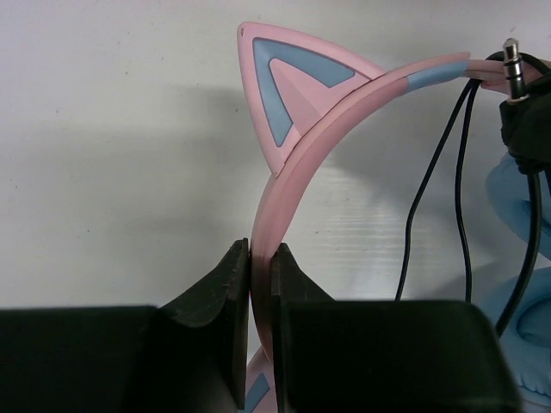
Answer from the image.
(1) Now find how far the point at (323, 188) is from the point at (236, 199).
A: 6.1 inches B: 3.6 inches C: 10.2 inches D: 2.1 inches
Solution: D
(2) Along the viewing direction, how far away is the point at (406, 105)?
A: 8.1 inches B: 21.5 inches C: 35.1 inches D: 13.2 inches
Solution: A
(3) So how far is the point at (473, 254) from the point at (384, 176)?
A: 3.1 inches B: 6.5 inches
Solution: A
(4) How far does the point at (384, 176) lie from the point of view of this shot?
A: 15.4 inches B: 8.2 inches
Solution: B
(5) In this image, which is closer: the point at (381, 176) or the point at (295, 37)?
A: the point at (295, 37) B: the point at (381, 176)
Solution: A
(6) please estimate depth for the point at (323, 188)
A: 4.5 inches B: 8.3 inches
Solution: B
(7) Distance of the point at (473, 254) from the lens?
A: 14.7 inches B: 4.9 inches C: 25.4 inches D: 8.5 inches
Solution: D
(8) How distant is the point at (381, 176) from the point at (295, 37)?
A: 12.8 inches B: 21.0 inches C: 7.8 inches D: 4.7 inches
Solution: D
